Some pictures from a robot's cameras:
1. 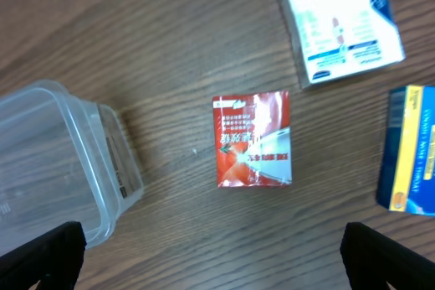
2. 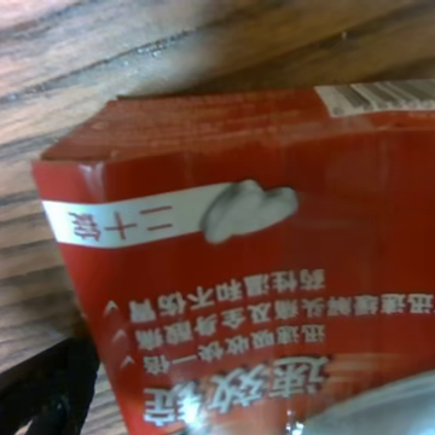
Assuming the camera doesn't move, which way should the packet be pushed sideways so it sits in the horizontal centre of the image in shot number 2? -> Left
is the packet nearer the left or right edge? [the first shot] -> Right
